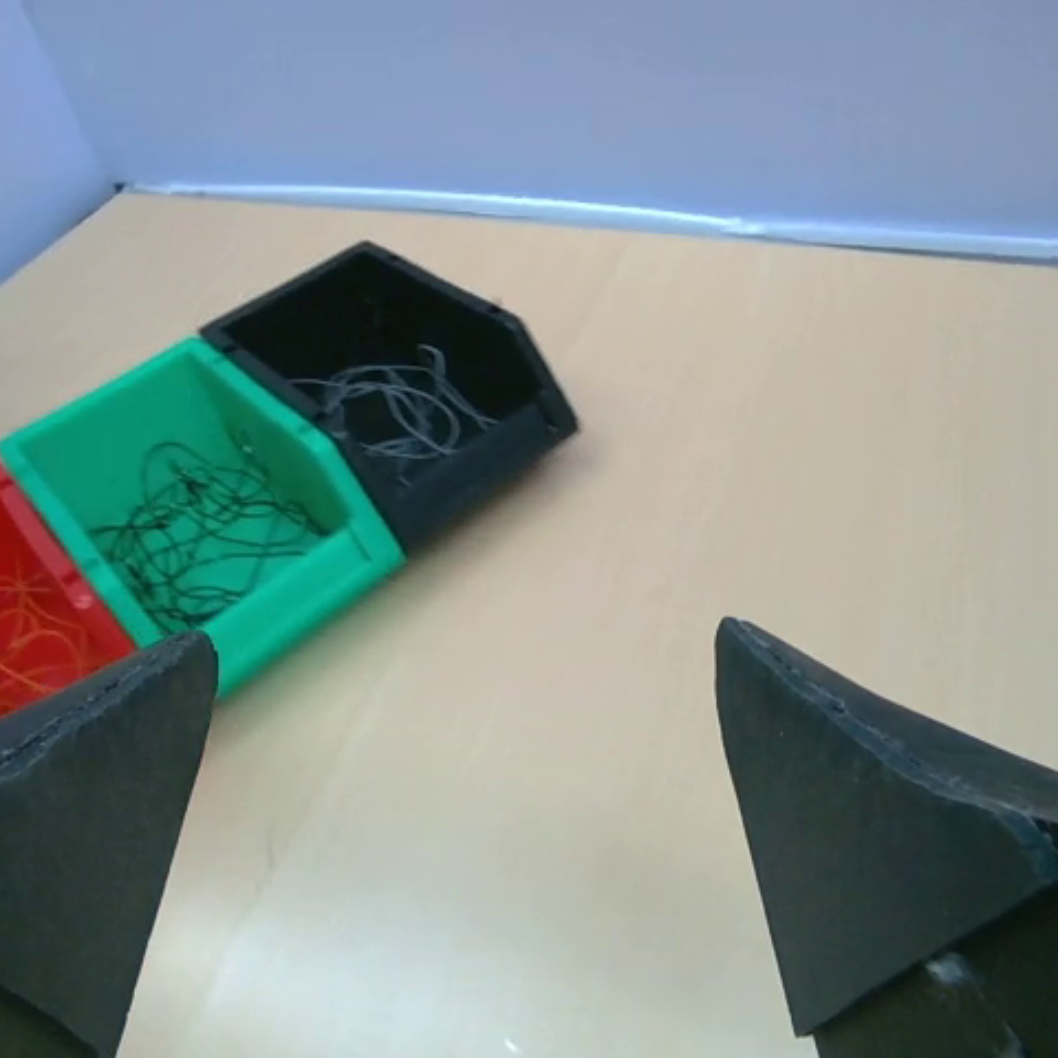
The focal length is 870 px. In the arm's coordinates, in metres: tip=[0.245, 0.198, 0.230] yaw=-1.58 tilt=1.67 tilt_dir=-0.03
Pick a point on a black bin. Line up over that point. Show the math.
Black bin: at (366, 329)
Where the gripper would land: (582, 1031)
Error right in the image ≈ -0.099 m
Error up in the image ≈ 0.387 m
Image right, in the arm's axes = (cos(yaw), sin(yaw)) = (cos(-1.58), sin(-1.58)) = (-0.009, -1.000)
Image up, in the arm's axes = (-sin(yaw), cos(yaw)) = (1.000, -0.009)
Move = error right · image right + error up · image up = -0.099 · (-0.009, -1.000) + 0.387 · (1.000, -0.009) = (0.388, 0.096) m
Goal = tip + move = (0.245, 0.198) + (0.388, 0.096) = (0.633, 0.294) m
Length of the move = √(0.388² + 0.096²) = 0.400 m
Lined up to begin with (within 0.02 m)? 0.400 ≥ 0.02, so no
